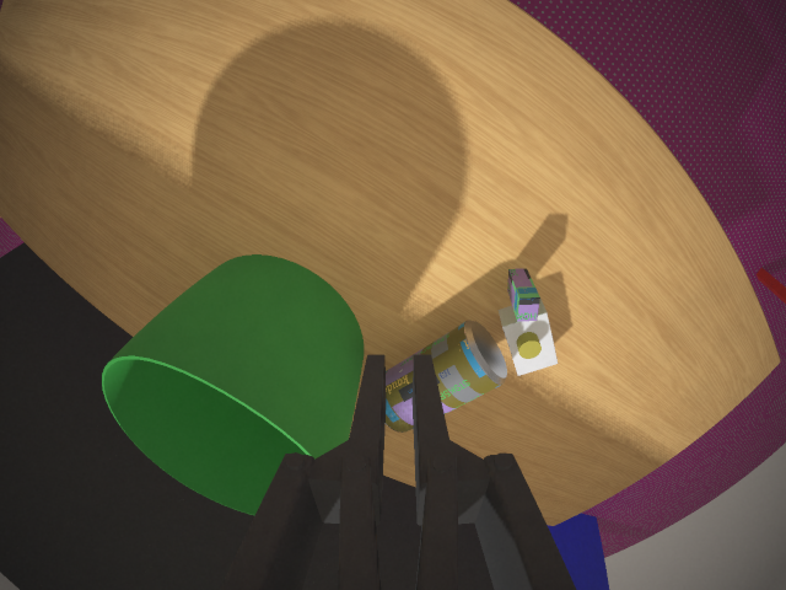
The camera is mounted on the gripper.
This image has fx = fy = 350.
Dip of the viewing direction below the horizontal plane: 58 deg
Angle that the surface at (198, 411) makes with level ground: 87 deg
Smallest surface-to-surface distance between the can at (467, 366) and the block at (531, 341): 0.008 m
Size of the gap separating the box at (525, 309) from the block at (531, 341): 0.012 m
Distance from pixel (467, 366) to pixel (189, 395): 0.302 m
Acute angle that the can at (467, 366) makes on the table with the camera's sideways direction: 43 deg
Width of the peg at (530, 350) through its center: 0.021 m
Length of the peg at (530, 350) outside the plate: 0.013 m
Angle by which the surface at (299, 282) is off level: 86 deg
